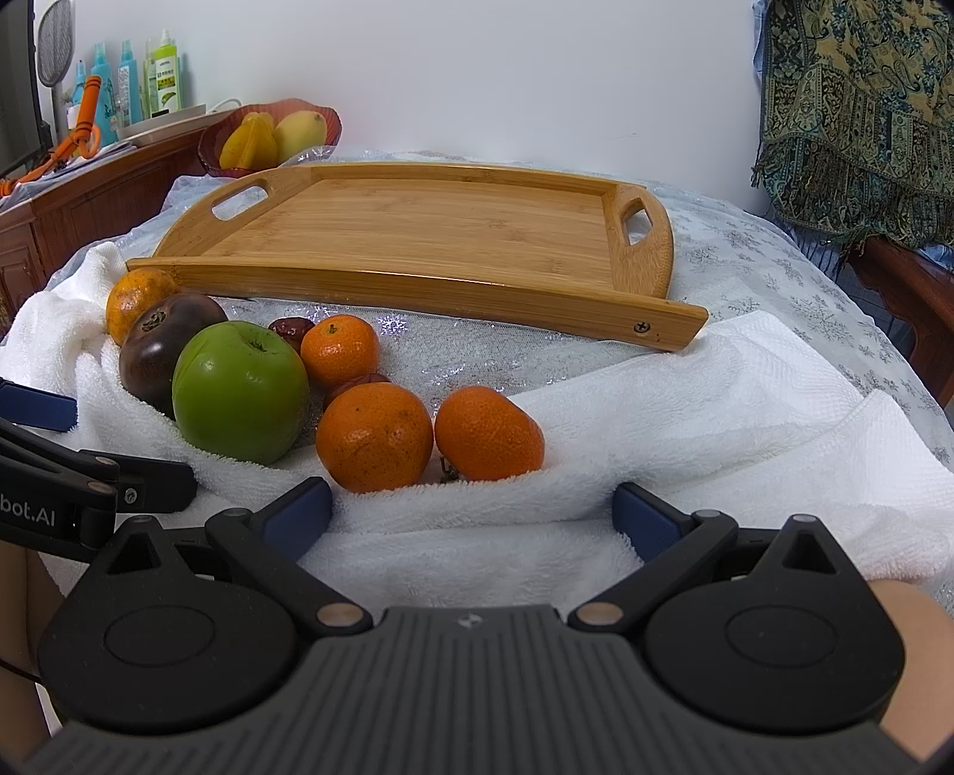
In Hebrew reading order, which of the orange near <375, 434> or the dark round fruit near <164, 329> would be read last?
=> the dark round fruit
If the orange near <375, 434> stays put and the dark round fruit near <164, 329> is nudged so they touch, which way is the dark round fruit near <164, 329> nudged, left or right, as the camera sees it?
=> right
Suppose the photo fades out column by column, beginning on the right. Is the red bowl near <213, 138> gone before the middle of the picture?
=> no
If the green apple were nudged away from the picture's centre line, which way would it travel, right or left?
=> left
